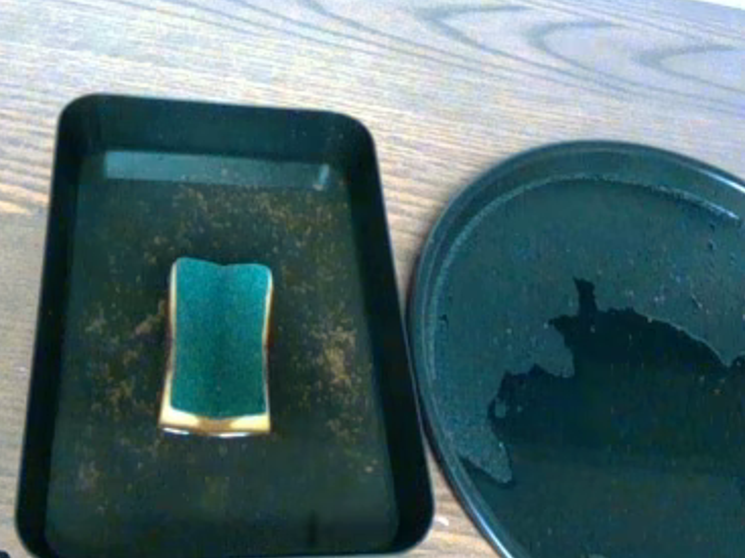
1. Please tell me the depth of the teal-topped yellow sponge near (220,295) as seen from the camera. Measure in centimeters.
34.7
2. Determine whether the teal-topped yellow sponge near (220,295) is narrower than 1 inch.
no
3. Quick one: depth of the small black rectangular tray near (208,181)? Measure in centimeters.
41.3
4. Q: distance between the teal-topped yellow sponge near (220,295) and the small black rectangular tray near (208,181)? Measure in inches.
4.0
